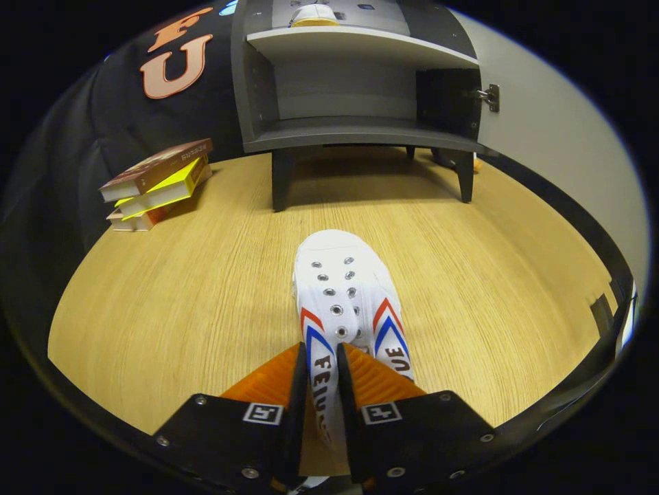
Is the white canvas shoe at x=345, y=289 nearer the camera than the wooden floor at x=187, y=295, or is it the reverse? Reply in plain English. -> Measured from the camera, the closer of the white canvas shoe at x=345, y=289 and the wooden floor at x=187, y=295 is the white canvas shoe.
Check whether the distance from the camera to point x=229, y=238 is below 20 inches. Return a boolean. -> True
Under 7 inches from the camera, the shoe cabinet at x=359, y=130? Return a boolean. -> False
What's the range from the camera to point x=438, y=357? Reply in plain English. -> The distance from the camera to point x=438, y=357 is 5.9 inches.
